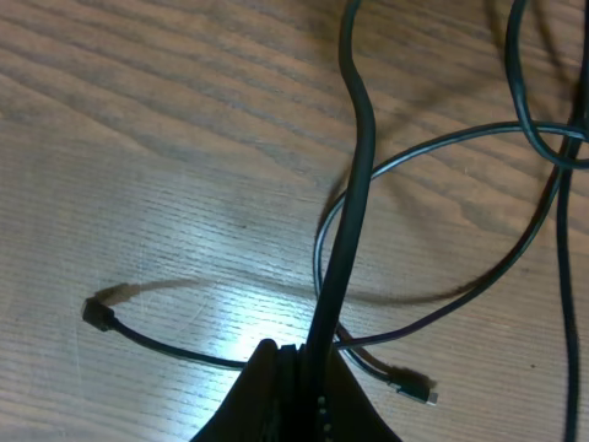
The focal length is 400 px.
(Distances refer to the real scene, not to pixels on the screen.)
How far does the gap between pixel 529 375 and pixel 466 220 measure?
0.359 ft

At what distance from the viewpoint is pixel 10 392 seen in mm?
243

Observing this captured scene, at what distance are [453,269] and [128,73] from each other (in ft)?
0.65

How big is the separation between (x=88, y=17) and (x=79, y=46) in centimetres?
1.4

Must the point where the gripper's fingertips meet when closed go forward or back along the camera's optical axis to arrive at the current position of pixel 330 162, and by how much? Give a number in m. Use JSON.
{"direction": "forward", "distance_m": 0.111}

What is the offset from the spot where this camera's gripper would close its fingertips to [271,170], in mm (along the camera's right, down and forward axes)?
(-11, -60, 112)

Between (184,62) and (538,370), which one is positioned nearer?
(184,62)

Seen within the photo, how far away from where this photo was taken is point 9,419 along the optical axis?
24.9 cm

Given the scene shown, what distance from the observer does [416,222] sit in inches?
8.45

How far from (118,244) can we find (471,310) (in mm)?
202

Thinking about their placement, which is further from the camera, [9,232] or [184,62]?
[9,232]

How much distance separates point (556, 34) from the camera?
0.625 feet

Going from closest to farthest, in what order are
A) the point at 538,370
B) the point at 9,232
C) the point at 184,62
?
the point at 184,62 < the point at 9,232 < the point at 538,370

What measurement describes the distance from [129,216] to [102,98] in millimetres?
61

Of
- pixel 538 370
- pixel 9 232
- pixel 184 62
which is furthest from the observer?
pixel 538 370

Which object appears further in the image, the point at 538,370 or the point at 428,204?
the point at 538,370

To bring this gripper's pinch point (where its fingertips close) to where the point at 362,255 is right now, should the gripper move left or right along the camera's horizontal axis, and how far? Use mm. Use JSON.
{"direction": "right", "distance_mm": 38}

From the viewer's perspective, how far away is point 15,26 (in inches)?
7.48

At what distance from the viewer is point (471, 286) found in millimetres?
224

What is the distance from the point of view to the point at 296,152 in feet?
0.67

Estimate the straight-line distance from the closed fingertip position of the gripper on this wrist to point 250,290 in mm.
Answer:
132

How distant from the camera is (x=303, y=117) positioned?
0.658 feet

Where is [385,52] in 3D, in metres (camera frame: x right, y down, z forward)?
(0.044, -0.082, 0.193)

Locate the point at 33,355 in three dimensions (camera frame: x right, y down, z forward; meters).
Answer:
(-0.156, 0.080, 0.237)

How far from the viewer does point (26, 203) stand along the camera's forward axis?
8.36 inches

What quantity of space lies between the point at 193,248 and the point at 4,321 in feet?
0.40

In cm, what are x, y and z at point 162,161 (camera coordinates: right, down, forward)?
(-6.8, -3.1, 20.6)
